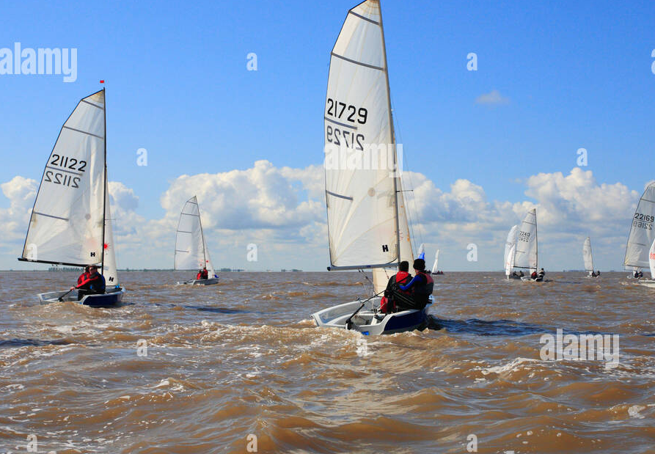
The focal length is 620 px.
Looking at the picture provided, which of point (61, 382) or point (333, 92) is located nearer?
point (61, 382)

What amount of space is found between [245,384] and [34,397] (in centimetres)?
279

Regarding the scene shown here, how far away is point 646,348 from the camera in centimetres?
1268

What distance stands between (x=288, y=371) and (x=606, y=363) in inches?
218

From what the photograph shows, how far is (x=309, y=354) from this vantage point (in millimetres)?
12083

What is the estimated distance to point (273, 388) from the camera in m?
9.09

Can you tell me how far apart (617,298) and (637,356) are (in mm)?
21397

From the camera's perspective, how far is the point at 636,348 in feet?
42.0

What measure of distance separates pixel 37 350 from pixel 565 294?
94.2 feet

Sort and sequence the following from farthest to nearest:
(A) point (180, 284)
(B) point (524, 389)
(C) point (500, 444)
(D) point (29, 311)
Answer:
(A) point (180, 284) → (D) point (29, 311) → (B) point (524, 389) → (C) point (500, 444)

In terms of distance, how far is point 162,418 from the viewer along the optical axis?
749 centimetres

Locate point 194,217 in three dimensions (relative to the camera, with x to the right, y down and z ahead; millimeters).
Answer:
(-9477, -737, 45127)

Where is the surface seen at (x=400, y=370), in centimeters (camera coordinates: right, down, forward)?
(123, 239, 1043)

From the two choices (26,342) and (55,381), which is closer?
(55,381)

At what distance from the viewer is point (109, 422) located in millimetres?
7394

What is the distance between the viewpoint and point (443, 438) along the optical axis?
6416 millimetres

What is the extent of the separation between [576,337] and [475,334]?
2.35 m

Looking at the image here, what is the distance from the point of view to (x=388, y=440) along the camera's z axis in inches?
254

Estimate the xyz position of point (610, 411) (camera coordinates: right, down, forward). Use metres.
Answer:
(3.38, 2.20, 7.35)

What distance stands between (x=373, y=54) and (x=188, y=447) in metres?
11.5

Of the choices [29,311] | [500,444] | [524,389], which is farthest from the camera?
[29,311]

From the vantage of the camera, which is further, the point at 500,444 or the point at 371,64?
the point at 371,64

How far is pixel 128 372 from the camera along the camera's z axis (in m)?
10.5
